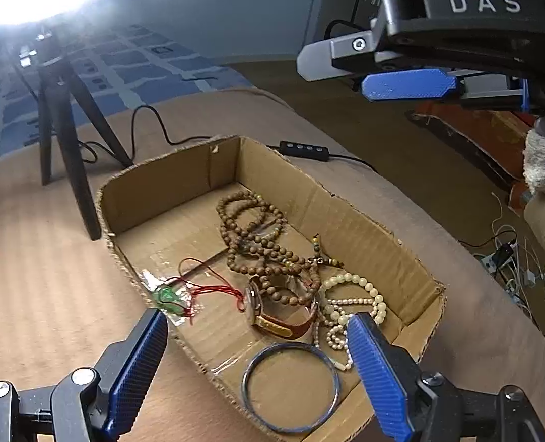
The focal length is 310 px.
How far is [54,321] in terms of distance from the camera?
19.9 cm

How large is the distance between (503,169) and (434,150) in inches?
14.71

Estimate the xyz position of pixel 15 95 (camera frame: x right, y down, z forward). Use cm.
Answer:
(-60.6, -31.3, 50.7)

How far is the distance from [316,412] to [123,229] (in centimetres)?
22.8

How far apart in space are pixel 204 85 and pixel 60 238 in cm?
44.4

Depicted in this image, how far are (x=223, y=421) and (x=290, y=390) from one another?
0.052 metres

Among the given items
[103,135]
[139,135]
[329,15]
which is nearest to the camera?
[103,135]

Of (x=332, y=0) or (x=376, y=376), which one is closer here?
(x=376, y=376)

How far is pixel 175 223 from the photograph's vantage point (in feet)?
0.944

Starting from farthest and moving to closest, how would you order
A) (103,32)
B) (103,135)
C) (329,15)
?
1. (329,15)
2. (103,32)
3. (103,135)

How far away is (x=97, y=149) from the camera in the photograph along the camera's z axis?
0.366 metres

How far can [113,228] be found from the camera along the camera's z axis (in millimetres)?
256

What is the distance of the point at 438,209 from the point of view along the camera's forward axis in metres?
0.973

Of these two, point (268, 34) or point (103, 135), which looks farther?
point (268, 34)

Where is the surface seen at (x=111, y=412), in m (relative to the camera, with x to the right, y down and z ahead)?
(-0.040, 0.048, 0.060)

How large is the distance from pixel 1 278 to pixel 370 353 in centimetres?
31.5

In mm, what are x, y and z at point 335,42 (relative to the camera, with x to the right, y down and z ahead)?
(26, -72, 109)

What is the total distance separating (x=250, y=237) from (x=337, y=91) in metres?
1.534

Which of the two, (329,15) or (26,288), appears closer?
(26,288)

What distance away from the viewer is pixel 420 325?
0.212 m

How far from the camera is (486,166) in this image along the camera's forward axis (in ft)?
4.188

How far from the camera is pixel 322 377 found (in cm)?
20.5

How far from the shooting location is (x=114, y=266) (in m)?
0.251
